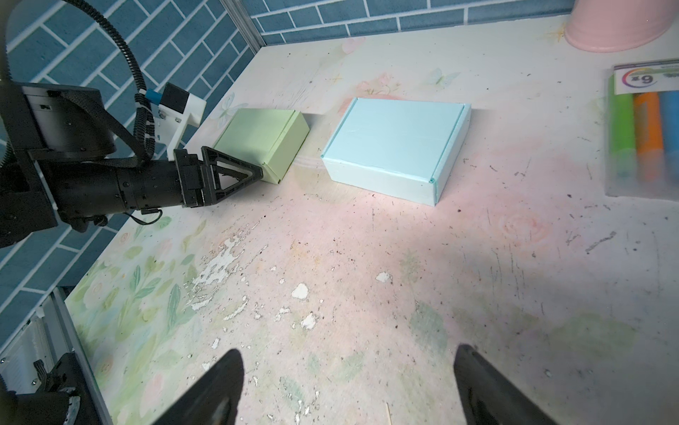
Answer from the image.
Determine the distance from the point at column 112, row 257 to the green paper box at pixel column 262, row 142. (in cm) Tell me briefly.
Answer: roughly 39.6 cm
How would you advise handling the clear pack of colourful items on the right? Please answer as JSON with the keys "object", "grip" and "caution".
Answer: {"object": "clear pack of colourful items", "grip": "hold it gently but securely by its sides", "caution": "avoid squeezing hard, and keep it level in case it is open"}
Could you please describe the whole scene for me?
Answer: A worn tabletop with a faded floral pattern and patches of peeling paint stands beside a wall with blue brick-like tiles. Closed pastel boxes lie on it, along with a clear pack of colourful items and part of a pink object at the top right. A black robotic arm reaches in from the left, and dark gripper fingers show at the bottom edge.
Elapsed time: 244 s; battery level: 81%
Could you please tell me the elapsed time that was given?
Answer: 244 s
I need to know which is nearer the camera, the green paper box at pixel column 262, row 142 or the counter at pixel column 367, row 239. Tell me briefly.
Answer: It's the counter.
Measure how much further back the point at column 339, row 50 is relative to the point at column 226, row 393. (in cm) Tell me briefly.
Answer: Something like 42.1 cm.
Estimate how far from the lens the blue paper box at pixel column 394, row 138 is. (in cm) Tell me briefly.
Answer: 28.1 cm.
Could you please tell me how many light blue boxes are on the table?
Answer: One light blue box
